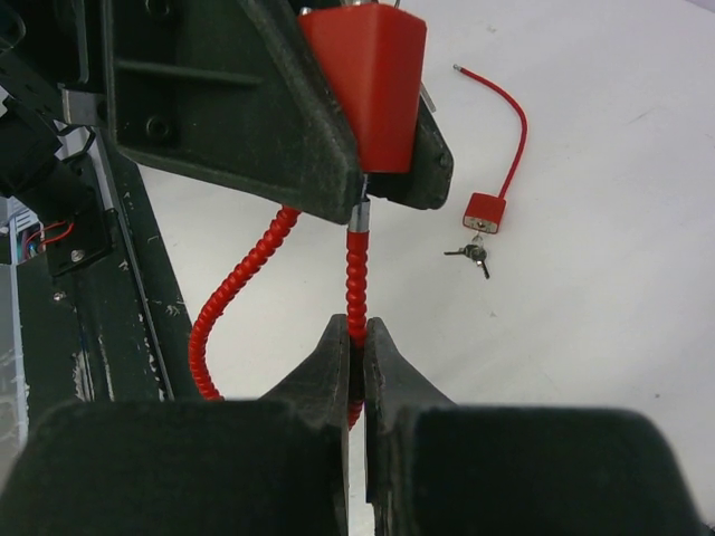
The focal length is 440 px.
Does the surface at (110, 98) fall at a range of less than 20 centimetres from the camera? Write 1 for yes and 0 for no.
Answer:
1
What is the distance between the camera and the surface at (103, 267)? I need it in cm. Digits only.
Answer:
47.1
Compute the norm of the vector from the surface at (103, 267) to the surface at (513, 305). I need it in cm. Digits only.
Answer:
42.3
